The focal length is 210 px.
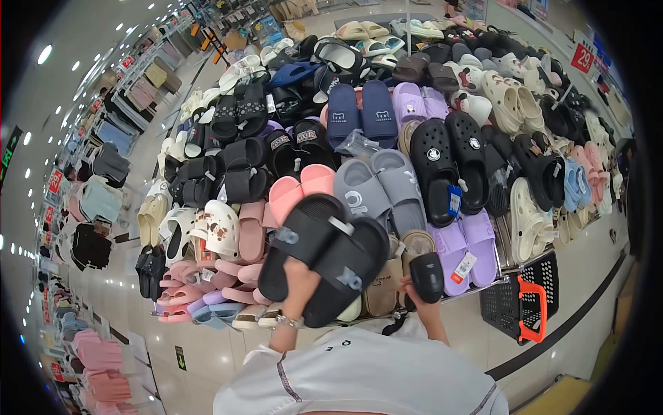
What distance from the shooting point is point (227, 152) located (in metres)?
0.617

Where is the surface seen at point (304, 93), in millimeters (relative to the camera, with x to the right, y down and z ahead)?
(-67, -541, 892)

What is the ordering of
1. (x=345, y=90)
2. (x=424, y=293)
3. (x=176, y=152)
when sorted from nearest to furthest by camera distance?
(x=424, y=293), (x=345, y=90), (x=176, y=152)

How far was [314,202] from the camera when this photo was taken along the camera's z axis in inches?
17.10

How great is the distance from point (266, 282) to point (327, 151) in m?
0.438

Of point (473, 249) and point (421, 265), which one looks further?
point (473, 249)

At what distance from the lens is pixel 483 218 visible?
46.4 cm

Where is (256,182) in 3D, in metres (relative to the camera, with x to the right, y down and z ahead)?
(-0.190, -0.080, 0.624)

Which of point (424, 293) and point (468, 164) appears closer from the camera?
point (424, 293)

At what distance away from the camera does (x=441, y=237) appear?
19.78 inches

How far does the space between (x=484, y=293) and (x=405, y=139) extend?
1.116 meters

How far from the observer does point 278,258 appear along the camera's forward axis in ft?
1.366

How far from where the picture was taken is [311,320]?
0.421 metres

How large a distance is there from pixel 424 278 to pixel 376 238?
12.1cm

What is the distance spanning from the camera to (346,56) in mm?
621

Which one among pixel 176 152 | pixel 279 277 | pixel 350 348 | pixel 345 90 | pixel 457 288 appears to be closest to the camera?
pixel 350 348

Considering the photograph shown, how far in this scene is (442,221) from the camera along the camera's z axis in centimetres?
49.8

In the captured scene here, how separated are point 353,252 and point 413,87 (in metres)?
0.555

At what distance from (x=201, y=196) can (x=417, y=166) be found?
67.7 centimetres

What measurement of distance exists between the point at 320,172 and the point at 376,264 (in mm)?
287

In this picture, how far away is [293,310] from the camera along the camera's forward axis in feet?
1.229

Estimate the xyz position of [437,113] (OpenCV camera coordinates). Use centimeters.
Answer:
(36.6, -29.6, 53.5)

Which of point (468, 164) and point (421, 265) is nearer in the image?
point (421, 265)
